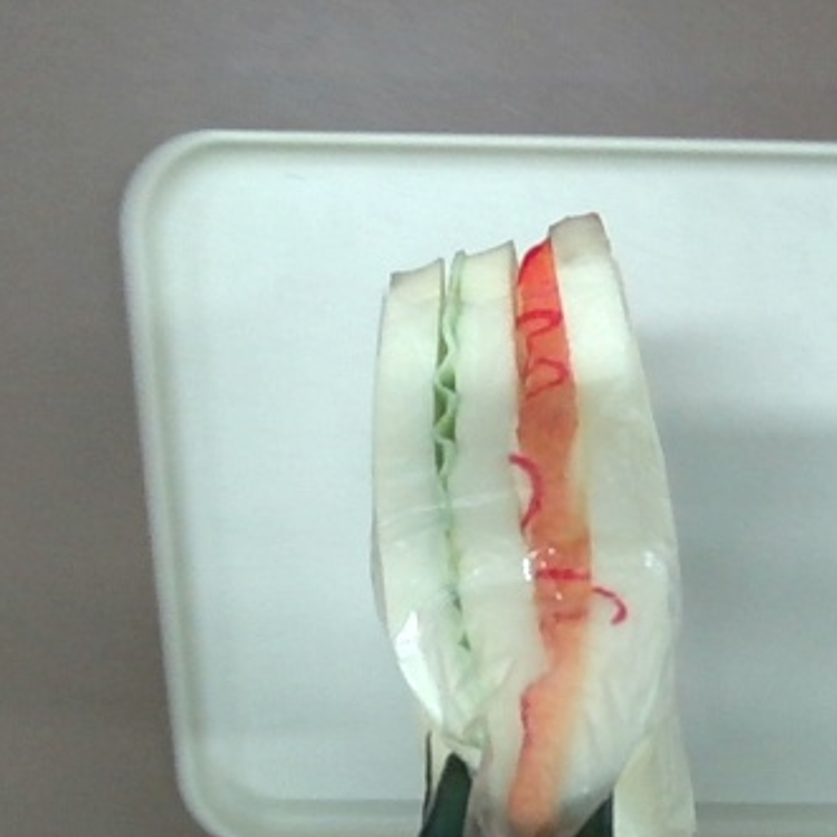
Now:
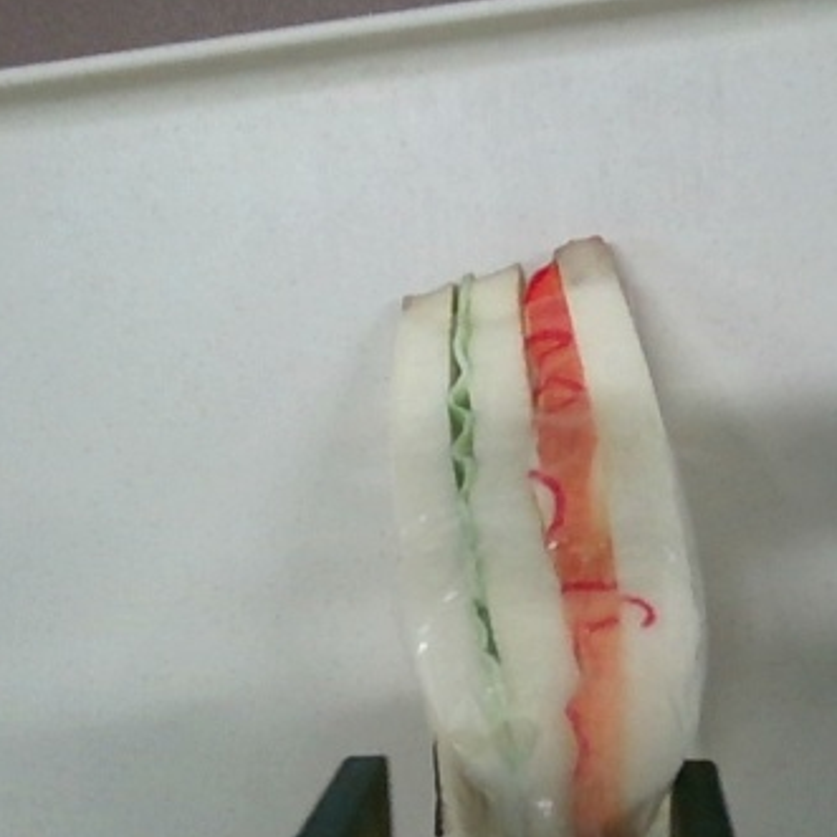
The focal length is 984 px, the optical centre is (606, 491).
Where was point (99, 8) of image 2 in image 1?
[448, 93]
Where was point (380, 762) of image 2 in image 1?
on the gripper
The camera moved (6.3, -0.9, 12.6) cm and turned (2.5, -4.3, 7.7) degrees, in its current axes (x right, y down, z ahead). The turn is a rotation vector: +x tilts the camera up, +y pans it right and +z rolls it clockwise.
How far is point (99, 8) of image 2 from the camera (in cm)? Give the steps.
In image 1: (448, 93)
Lens distortion: small
Corrected for the turn = (448, 93) rotated by (-2.5, 4.3, -7.7) degrees = (477, 165)
Parallax in x = 477 - 99 = 378 px
Pixels from centre = 477 - 606 = -129 px
Depth = (focal length * move right - pixels from centre * move ahead) / parallax = (984 * 6.3 - (-129) * 12.6) / 378 = (6199.2 - (-1625.4)) / 378 = 7824.6 / 378 = 20.7 cm
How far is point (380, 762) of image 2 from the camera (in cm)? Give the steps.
In image 1: it moves with the camera, so can't triangulate
Depth by eye ~ 15.6 cm
